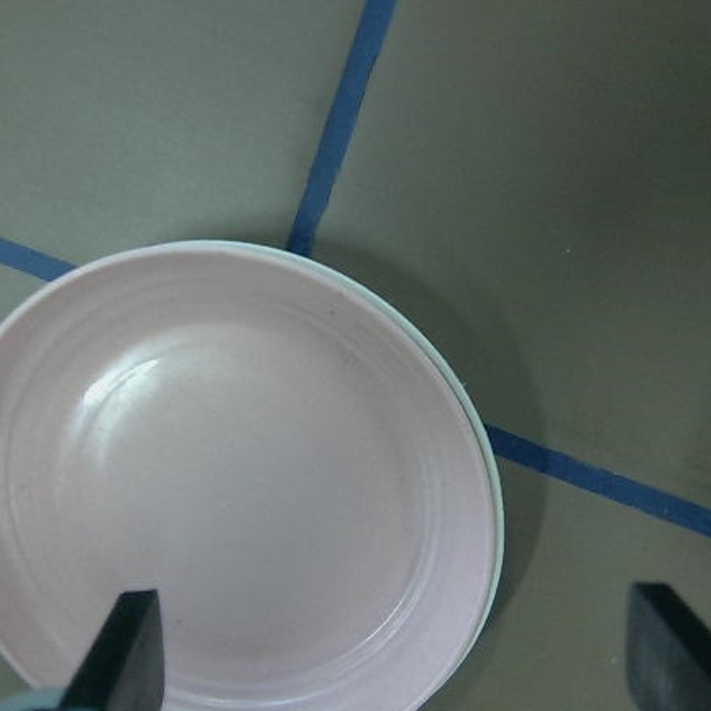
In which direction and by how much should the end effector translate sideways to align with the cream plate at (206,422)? left: 6.1 centimetres
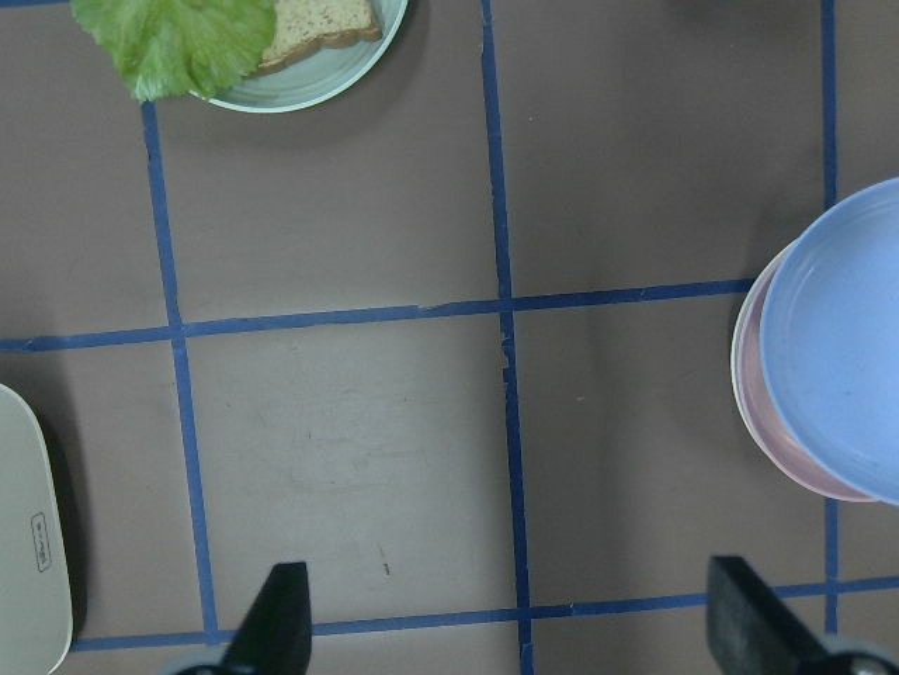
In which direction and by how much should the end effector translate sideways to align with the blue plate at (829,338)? right: 25.9 centimetres
